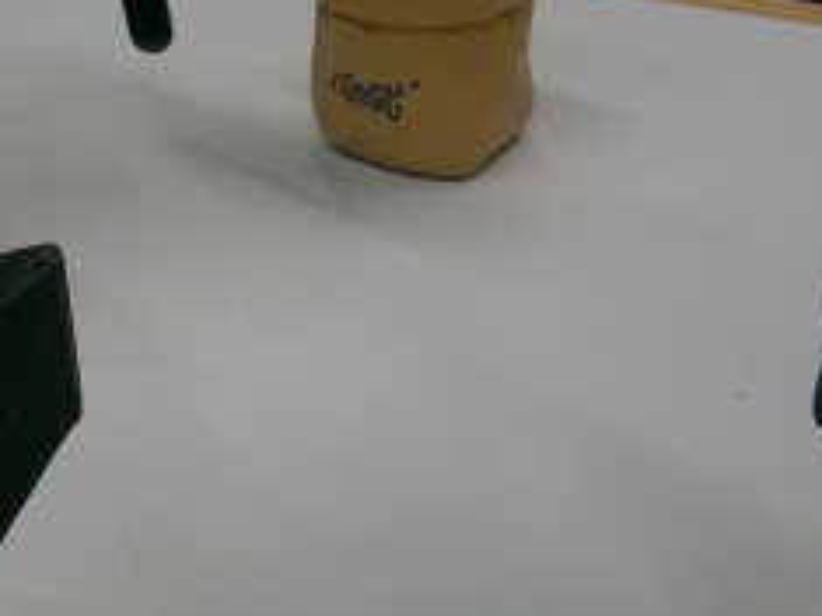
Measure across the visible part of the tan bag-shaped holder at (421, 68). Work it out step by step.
Real size ≈ 7.4 cm
Edge pixels: (316, 45), (526, 45)
Size in the image = 526 - 316 = 210 px
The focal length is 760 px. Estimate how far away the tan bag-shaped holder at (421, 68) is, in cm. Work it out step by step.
Depth = focal length × real size / size in the image = 760 × 7.4 / 210 = 26.8 cm
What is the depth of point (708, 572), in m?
0.149
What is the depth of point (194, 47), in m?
0.413
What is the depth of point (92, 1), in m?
0.496
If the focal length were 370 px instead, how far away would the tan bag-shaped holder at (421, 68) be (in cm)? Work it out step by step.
Depth = focal length × real size / size in the image = 370 × 7.4 / 210 = 13.0 cm
